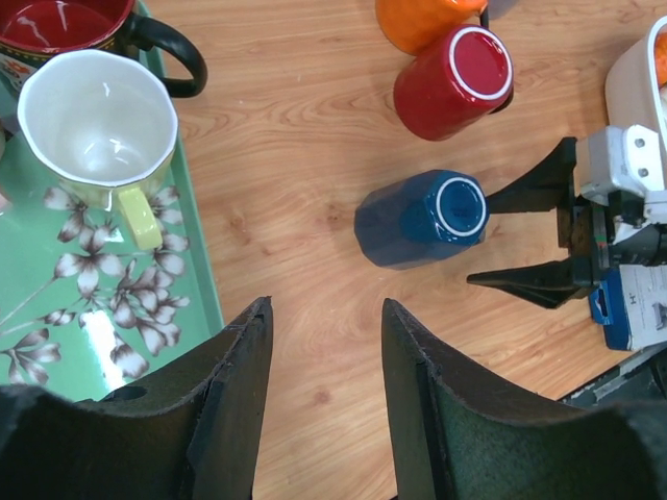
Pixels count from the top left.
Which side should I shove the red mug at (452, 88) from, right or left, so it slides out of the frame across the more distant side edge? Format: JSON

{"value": "right"}

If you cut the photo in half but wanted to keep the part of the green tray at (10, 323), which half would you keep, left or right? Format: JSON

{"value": "left"}

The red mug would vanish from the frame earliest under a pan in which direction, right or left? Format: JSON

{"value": "left"}

